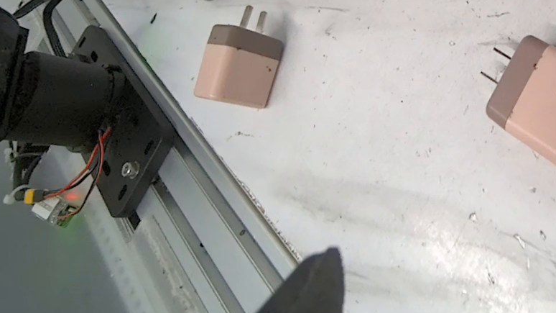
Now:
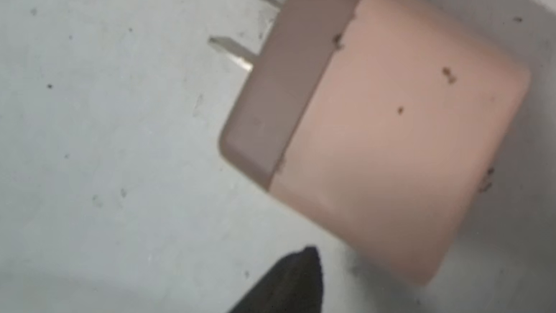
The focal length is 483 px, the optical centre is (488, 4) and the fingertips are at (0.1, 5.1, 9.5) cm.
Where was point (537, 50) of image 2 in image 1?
out of view
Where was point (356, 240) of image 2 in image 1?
[538, 147]
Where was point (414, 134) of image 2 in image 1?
out of view
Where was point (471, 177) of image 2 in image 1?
out of view
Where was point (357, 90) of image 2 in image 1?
[542, 84]
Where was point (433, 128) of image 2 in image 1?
out of view
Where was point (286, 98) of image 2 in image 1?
[513, 89]
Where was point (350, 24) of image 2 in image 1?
[539, 60]
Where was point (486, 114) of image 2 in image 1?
out of view
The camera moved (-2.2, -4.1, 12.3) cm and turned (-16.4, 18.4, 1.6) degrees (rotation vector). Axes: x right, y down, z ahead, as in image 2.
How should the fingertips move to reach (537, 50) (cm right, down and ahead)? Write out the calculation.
Match in image 1: out of view, so can't triangulate
Depth by eye ≈ 10.3 cm
Right of the camera = (x - centre x) × depth / focal length = (537 - 488) × 10.3 / 483 = 1.0 cm
Down from the camera = (y - centre y) × depth / focal length = (50 - 4) × 10.3 / 483 = 1.0 cm
Offset = (right, down, depth) - fingertips = (1.0, 1.0, 10.3) - (0.1, 5.1, 9.5) = (0.9, -4.1, 0.8) cm
Between the fingers? no
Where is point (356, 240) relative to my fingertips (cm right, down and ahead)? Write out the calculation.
Match in image 1: (538, 147)
Lens distortion: small
With the camera's turn undone = (538, 147) rotated by (16.4, -18.4, -1.6) degrees = (383, 6)
Parallax in y = 6 - 240 = -234 px
Pixels from centre = 6 - 4 = 2 px
Depth = (focal length × move down - pixels from centre × move ahead) / parallax = (483 × (-4.1) - 2 × 12.3) / (-234) = (-1980.3 - 24.6) / (-234) = -2004.9 / (-234) = 8.6 cm
Right of the camera ≈ -2.3 cm
Down from the camera ≈ 3.9 cm
Offset = (right, down, depth) - fingertips = (-2.3, 3.9, 8.6) - (0.1, 5.1, 9.5) = (-2.4, -1.2, -0.9) cm
Between the fingers? maybe
